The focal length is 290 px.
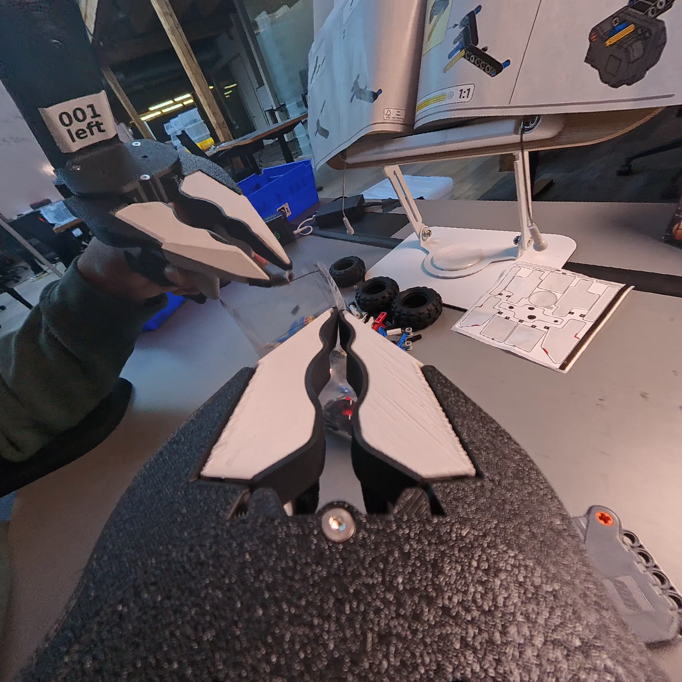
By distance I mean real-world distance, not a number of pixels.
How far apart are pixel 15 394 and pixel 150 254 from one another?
0.274m

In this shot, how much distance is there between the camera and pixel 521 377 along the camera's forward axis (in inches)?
9.51

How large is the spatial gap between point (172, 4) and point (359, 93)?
6998mm

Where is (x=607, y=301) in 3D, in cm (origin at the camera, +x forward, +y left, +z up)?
(26.0, -24.2, 3.6)

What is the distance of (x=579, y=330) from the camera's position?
0.823 feet

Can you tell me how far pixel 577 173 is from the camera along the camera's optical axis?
1860 mm

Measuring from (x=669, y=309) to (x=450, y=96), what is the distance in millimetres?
254

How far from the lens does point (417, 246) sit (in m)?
0.446

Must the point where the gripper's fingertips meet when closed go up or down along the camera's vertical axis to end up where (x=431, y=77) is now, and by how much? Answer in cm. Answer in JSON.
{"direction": "up", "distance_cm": 19.4}

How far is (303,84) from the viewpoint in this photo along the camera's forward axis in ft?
15.564

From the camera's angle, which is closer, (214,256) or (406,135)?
(214,256)

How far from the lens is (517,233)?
0.385 meters

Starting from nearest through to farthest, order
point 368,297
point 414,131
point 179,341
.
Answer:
1. point 414,131
2. point 368,297
3. point 179,341

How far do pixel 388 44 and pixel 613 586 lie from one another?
1.274ft

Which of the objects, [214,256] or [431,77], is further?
[431,77]

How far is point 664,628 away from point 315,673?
17.6 centimetres

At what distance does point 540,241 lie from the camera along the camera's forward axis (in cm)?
32.2

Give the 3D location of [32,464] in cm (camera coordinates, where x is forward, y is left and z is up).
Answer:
(34.0, 36.7, -14.7)

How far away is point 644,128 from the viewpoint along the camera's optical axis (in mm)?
2030

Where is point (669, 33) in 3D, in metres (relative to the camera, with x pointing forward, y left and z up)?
(0.148, -0.170, 0.159)

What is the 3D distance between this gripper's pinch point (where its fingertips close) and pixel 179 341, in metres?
0.417

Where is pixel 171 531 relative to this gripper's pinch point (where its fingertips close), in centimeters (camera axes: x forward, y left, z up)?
(-9.8, 3.2, -5.0)

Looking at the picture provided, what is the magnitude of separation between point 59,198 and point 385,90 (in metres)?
2.561

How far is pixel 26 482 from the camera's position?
1.098ft

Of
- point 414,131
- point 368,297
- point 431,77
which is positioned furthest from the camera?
point 368,297

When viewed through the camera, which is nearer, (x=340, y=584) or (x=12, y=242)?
(x=340, y=584)

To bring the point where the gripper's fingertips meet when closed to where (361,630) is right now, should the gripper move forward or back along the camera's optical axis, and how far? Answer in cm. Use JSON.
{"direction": "back", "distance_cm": 11.2}
